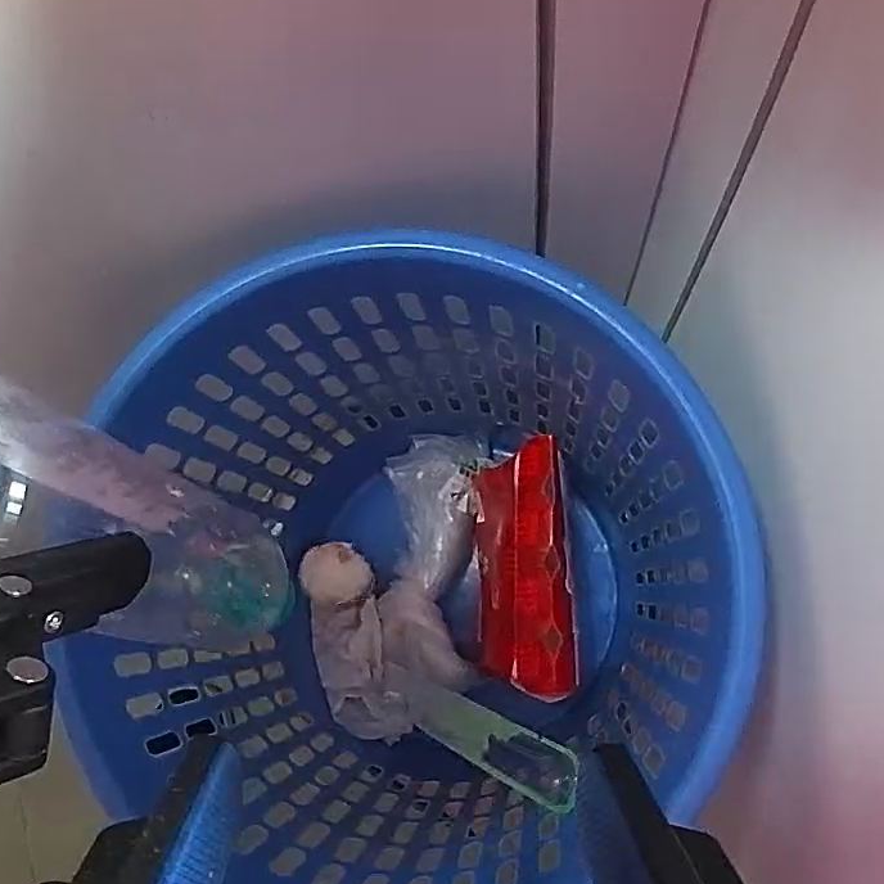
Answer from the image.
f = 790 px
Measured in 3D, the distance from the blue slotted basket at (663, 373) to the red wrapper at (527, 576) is 203 millimeters.
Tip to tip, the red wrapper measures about 129 millimeters.
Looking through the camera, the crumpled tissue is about 443 millimeters away.
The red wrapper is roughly 51 millimeters across.
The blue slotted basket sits 229 millimeters from the camera.
